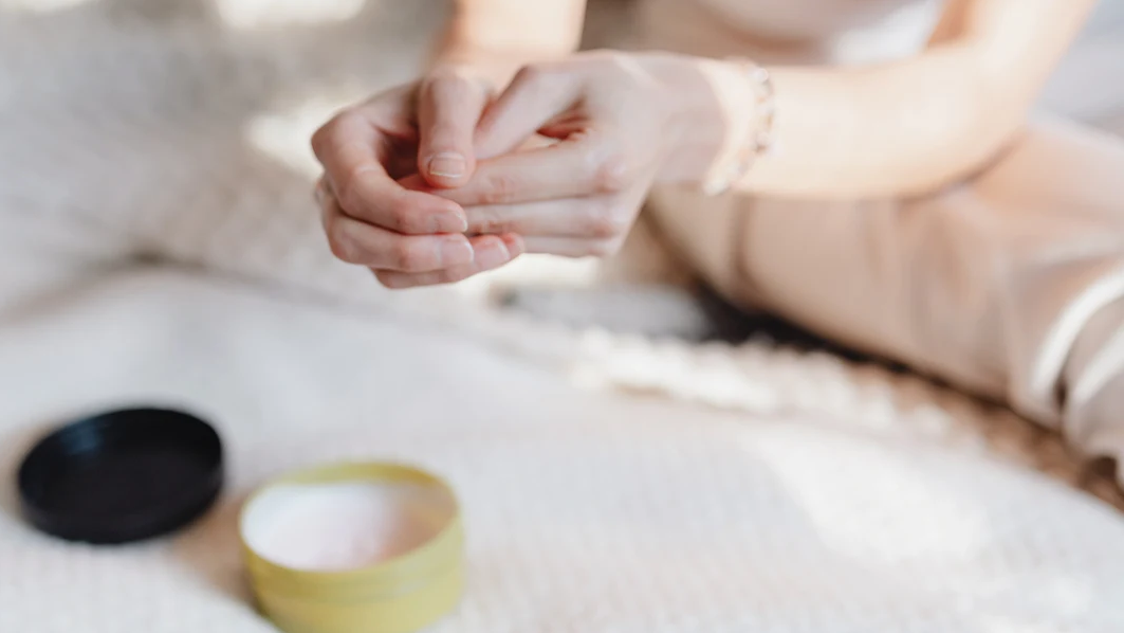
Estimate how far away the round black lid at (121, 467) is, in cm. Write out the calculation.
Opposite edges: (17, 491), (225, 456)
Physical span ≈ 12.7 cm
Span in pixels = sqrt((225 - 17)^2 + (491 - 456)^2) = 211 px
Focal length ≈ 1160 px
Depth = focal length * physical span / span in pixels = 1160 * 12.7 / 211 = 69.8 cm
